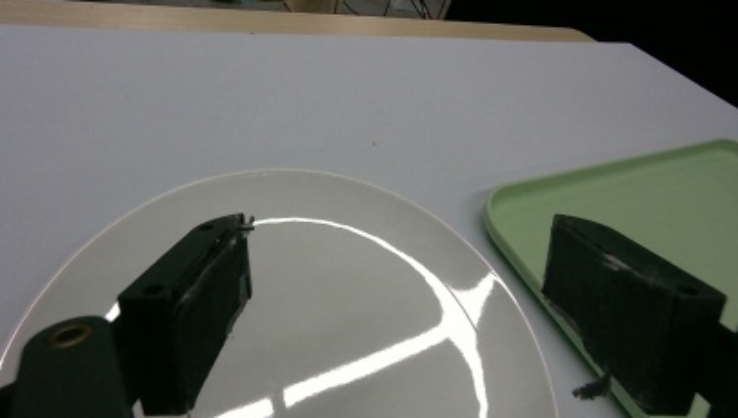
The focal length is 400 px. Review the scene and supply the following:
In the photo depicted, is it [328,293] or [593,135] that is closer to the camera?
[328,293]

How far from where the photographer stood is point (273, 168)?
23.8cm

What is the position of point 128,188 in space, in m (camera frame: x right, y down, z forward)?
(-0.132, -0.011, 0.215)

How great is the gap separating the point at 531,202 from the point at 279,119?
187mm

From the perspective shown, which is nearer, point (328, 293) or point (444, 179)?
point (328, 293)

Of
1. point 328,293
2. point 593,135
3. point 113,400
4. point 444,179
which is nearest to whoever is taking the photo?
point 113,400

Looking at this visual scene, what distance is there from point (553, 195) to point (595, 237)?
0.702 feet

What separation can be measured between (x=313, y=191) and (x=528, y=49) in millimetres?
382

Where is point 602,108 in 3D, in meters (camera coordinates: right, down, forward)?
(0.241, -0.104, 0.405)

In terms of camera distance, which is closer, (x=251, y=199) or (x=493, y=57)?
(x=251, y=199)

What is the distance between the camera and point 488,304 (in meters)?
0.202

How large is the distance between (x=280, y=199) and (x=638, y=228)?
0.802 ft

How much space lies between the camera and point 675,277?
68 mm

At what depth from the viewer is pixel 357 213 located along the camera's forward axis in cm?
23.3

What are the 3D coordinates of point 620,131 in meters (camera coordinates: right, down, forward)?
(0.240, -0.074, 0.375)

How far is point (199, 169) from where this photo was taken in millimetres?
235

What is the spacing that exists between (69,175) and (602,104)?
0.464 meters

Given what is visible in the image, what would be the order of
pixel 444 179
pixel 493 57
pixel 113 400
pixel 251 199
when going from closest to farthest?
pixel 113 400
pixel 251 199
pixel 444 179
pixel 493 57

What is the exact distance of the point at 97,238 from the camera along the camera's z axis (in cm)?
18.5

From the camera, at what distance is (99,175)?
0.711ft

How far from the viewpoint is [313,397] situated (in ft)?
0.517

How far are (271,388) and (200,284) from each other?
4.09 inches

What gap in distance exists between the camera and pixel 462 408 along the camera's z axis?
165mm
